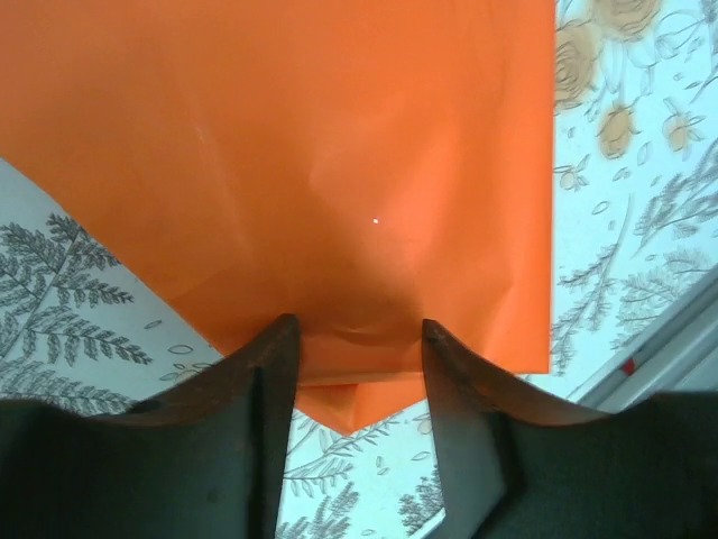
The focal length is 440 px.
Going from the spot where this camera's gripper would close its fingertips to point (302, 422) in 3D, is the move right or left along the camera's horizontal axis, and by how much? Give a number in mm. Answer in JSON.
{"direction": "left", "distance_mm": 21}

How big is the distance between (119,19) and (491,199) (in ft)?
0.415

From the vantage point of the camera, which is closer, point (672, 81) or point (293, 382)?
point (293, 382)

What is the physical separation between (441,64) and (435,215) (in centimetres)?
4.9

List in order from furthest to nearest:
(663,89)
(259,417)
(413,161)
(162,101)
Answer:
(663,89)
(413,161)
(162,101)
(259,417)

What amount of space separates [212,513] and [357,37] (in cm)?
12.8

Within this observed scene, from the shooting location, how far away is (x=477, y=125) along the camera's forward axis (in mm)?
151

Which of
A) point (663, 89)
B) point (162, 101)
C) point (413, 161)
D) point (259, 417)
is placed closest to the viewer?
point (259, 417)

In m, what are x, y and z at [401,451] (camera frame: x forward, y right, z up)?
(0.184, 0.019, -0.076)

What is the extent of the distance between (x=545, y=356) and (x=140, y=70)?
0.182m

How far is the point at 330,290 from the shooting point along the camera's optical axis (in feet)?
0.486

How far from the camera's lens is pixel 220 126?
128 mm

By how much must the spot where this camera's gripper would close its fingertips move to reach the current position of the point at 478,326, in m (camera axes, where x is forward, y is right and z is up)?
(0.016, 0.045, -0.002)

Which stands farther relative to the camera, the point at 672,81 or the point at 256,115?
the point at 672,81

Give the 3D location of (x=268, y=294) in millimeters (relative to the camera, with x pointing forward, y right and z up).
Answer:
(144, -28, -8)

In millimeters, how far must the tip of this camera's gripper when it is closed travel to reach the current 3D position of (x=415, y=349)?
27

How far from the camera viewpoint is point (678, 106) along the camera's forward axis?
0.191 m

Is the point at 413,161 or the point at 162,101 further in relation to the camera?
the point at 413,161

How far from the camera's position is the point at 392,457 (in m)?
0.183

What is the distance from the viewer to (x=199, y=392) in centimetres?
8.3

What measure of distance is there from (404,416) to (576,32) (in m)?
0.163

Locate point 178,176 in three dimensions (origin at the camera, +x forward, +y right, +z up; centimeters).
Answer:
(12.6, -5.1, 2.7)

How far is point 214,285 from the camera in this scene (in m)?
0.138

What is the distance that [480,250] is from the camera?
0.529 ft

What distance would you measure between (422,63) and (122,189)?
0.099 m

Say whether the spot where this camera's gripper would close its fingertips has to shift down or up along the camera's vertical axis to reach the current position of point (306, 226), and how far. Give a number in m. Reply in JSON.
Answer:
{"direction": "up", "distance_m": 0.033}

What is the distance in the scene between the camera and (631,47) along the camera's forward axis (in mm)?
175
